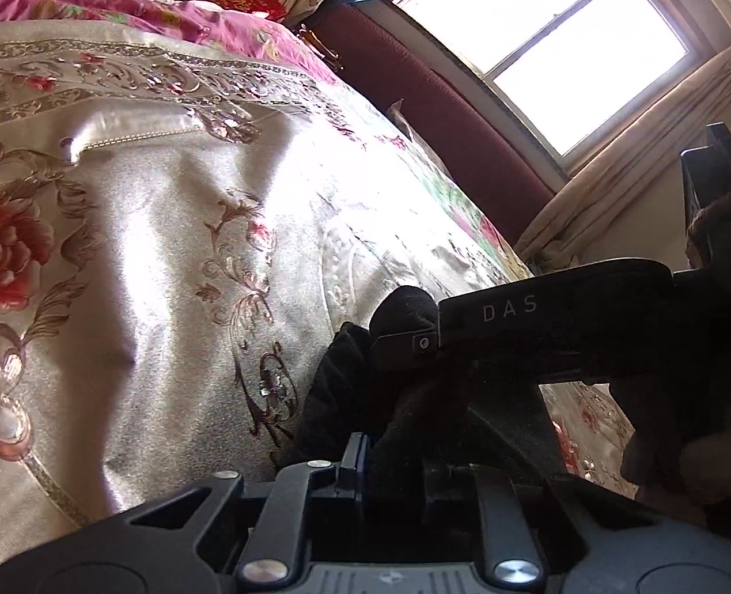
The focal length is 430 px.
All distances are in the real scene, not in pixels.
The segment joining the point at column 311, row 323 and the point at column 451, row 230 has a length of 57 cm.
The 3D distance between the point at column 589, row 553 and the point at column 420, row 234 comes to 57 cm.
Of the point at column 57, row 465 and the point at column 420, row 234, the one nearer the lens is the point at column 57, row 465.
The range from the camera to the point at column 589, row 553 is 5 cm.
Between the point at column 311, row 323 and the point at column 234, row 84, the object deeper in the scene is the point at column 234, row 84.
The estimated depth of the point at column 526, row 11 from the camera is 193 cm.
From the lens, the point at column 451, row 230 is about 79 cm away.
The vector from the point at column 234, row 84 to the point at column 57, row 465 has a length of 53 cm.
